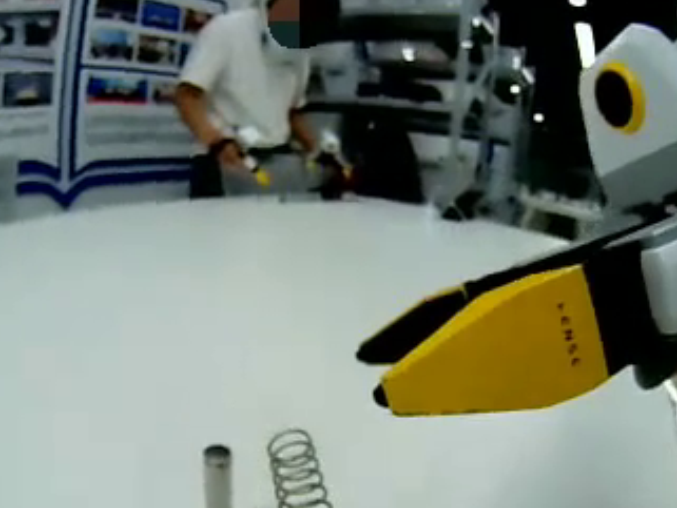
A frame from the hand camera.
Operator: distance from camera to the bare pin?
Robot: 15.6 centimeters
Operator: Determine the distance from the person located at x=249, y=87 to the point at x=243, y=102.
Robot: 5.7 centimeters
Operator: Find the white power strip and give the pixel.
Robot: I don't see any white power strip in this image.
